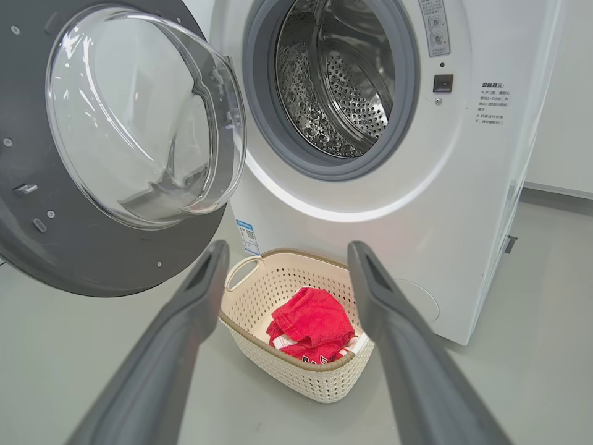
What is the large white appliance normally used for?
Washing clothes
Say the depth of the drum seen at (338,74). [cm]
About 52.8 centimeters.
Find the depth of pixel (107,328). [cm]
About 68.7 centimeters.
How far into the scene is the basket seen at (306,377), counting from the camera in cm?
About 44.0 centimeters.
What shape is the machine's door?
The door is round.
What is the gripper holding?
Nothing
